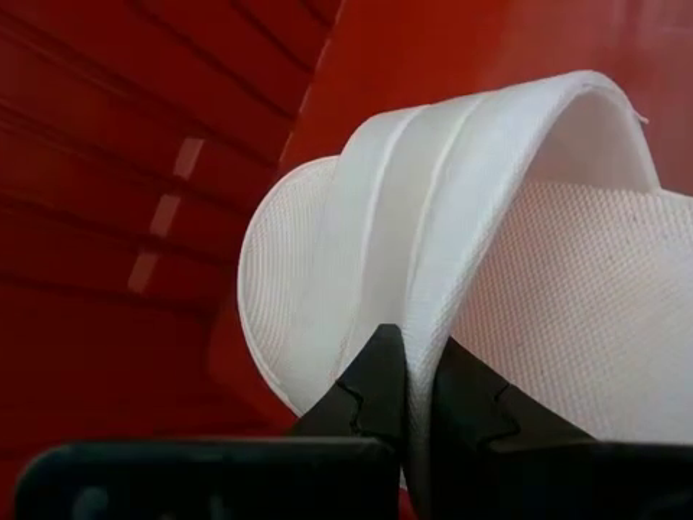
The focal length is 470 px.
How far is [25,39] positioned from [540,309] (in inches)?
8.64

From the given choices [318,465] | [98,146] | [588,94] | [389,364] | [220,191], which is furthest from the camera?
[220,191]

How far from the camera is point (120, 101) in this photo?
0.726ft

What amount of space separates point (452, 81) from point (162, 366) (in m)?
0.218

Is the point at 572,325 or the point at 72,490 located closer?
the point at 72,490

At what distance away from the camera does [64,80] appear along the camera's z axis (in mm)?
203

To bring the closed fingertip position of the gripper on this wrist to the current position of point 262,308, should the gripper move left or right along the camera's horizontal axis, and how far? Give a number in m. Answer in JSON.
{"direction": "left", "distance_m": 0.044}

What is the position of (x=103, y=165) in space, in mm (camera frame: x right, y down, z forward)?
(-114, -44, 224)

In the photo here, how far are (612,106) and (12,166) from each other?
22.4cm

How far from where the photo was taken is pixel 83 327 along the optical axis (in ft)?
0.766

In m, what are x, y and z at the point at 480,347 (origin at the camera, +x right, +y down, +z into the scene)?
(0.041, 0.026, 0.140)

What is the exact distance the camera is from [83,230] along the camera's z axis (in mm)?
226

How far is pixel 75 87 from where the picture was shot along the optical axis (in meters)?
0.207

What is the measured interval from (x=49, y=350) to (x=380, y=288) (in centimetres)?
18.5

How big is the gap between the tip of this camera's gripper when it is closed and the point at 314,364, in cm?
3.9

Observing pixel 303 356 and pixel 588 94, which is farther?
pixel 303 356

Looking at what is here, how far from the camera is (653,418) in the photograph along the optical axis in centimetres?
13.0

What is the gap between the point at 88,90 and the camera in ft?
0.691

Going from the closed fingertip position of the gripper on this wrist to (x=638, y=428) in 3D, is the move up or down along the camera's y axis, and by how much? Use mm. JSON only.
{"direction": "down", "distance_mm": 28}

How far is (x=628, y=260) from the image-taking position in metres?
0.139

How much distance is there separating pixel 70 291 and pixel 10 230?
0.037m

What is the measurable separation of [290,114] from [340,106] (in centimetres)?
3.2

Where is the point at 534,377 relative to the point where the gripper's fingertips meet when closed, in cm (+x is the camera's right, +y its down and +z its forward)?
(4.2, 1.5, 2.8)

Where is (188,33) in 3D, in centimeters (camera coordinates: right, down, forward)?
(-7.7, -11.1, 23.2)

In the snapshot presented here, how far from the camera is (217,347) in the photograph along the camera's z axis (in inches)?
11.27

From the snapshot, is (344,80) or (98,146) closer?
(98,146)

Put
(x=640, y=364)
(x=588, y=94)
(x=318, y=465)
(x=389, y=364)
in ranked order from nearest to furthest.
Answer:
(x=318, y=465) → (x=389, y=364) → (x=588, y=94) → (x=640, y=364)
